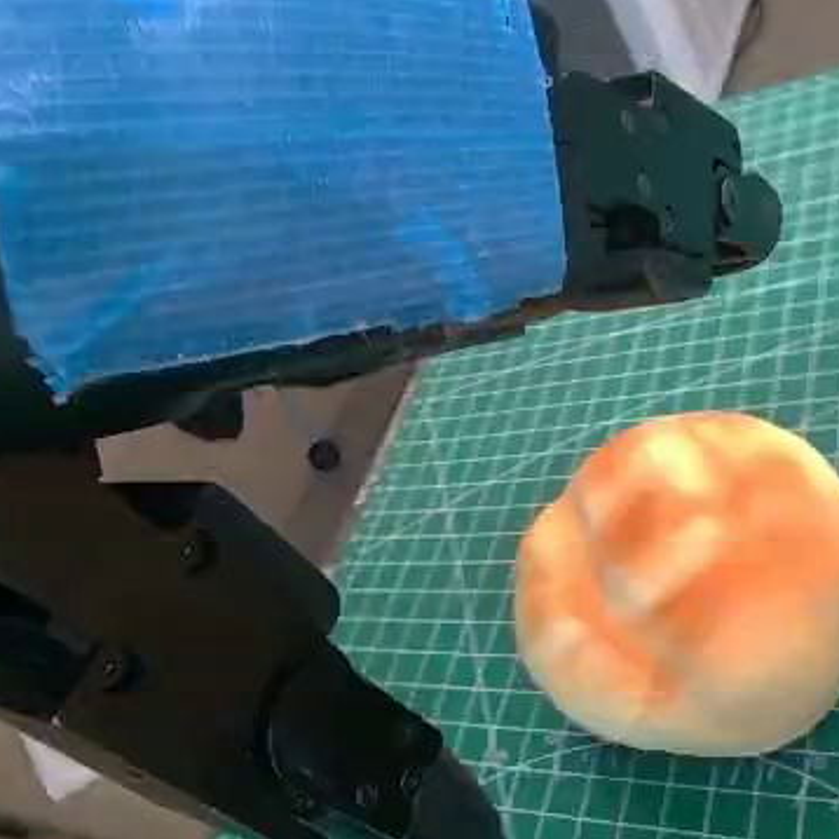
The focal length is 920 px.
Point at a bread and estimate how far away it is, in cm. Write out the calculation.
Pixel: (697, 582)
Edges: (696, 413), (696, 753)
Size in the image = 753 − 413 = 340 px
True size ≈ 7.0 cm
Depth = focal length × true size ÷ size in the image = 920 × 7.0 ÷ 340 = 18.9 cm
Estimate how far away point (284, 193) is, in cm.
6.0
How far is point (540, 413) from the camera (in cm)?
29.1
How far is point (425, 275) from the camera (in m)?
0.069
